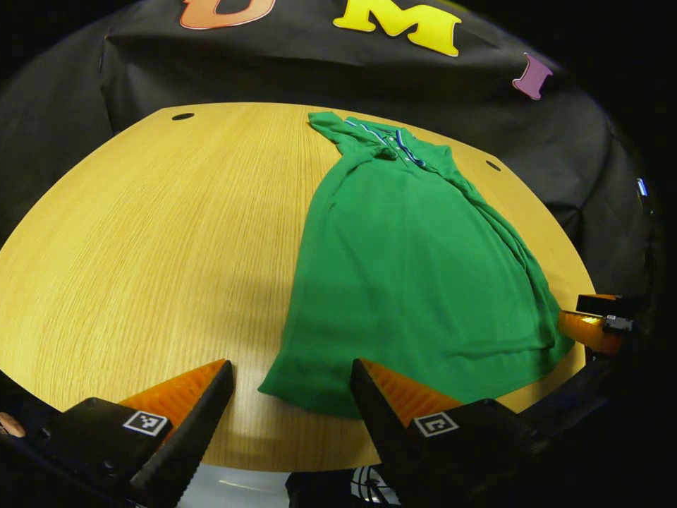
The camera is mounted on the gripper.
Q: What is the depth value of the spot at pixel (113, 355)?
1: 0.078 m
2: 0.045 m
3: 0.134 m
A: 1
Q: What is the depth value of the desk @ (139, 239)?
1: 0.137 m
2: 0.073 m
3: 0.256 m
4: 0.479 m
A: 1
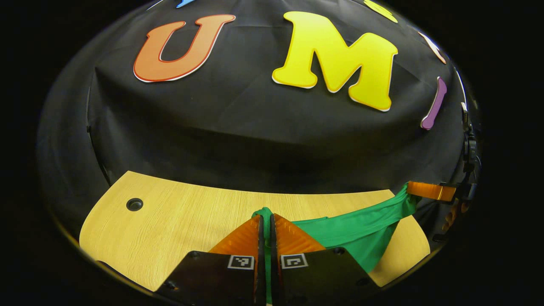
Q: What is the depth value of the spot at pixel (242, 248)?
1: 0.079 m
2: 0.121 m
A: 1
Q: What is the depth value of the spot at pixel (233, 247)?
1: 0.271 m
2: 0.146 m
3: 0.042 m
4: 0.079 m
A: 4
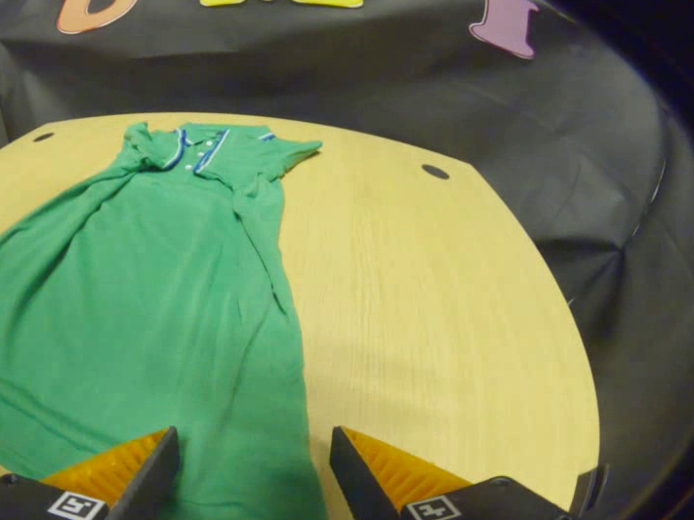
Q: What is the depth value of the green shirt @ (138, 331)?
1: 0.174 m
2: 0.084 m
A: 1
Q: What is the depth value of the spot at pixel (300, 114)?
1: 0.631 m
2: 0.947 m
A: 1
